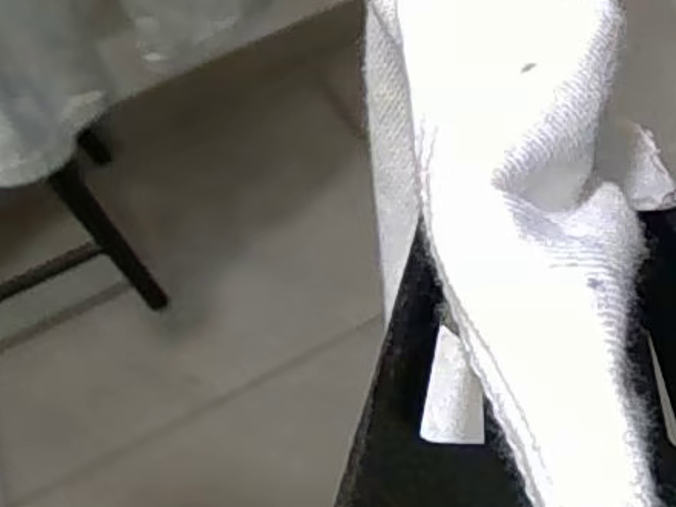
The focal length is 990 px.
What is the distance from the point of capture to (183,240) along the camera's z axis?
141.8cm

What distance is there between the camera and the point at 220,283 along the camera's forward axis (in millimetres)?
1335

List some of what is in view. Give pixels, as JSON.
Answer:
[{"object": "shoulder", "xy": [549, 295]}]

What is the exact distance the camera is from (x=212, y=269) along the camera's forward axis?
135.9 cm

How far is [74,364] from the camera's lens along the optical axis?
1.296 m

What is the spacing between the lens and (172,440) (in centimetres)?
117.1

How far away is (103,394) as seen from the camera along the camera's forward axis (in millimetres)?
1250

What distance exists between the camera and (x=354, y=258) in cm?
130.2
